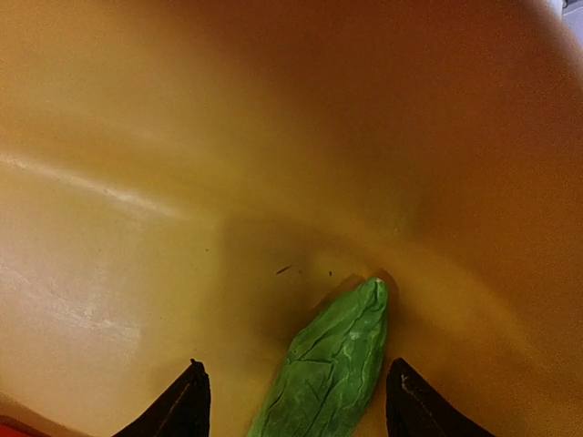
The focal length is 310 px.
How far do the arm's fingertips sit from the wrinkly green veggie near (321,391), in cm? 1.5 centimeters
